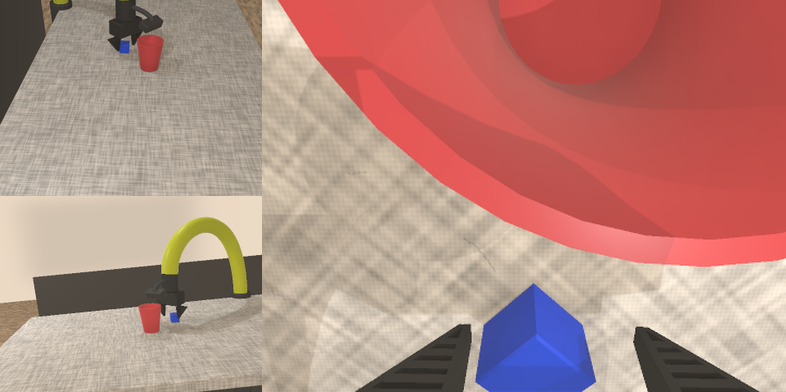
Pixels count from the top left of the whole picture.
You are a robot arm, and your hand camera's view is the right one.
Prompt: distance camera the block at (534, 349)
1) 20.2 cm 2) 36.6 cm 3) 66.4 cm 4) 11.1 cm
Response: 4)

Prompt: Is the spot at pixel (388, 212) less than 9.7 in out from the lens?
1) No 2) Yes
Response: 2)

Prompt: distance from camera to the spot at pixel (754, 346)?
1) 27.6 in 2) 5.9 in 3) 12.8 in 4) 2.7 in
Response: 2)

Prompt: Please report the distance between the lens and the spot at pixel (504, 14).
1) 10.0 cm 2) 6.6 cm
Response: 1)

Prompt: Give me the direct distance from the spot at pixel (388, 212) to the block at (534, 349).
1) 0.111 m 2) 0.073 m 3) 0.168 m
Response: 2)

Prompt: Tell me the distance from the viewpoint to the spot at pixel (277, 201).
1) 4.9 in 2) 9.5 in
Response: 1)

